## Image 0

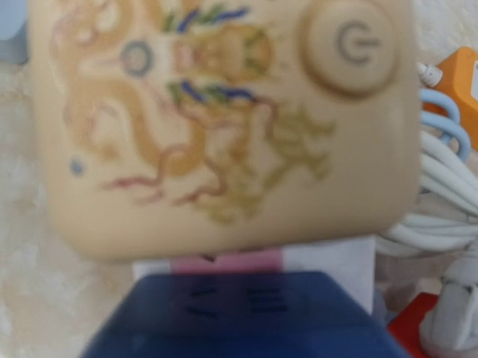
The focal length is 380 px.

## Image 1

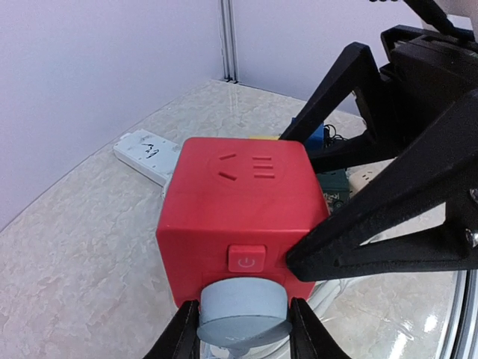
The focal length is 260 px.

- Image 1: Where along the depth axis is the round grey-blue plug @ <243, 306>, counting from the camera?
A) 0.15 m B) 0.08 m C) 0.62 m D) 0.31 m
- B)
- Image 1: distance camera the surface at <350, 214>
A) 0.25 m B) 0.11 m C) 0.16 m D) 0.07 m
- D)
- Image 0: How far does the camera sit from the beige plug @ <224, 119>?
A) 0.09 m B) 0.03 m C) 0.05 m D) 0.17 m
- C)
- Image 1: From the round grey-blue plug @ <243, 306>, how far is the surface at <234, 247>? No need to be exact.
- 0.02 m
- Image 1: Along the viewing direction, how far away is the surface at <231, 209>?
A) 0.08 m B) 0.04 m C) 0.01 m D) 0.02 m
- A)
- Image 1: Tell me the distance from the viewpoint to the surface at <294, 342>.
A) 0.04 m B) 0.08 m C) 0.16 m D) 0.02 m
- B)
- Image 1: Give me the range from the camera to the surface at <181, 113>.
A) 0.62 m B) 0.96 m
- A)
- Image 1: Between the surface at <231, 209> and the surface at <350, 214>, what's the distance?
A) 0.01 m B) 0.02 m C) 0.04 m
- C)
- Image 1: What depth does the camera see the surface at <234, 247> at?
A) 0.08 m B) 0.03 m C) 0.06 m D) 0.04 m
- A)
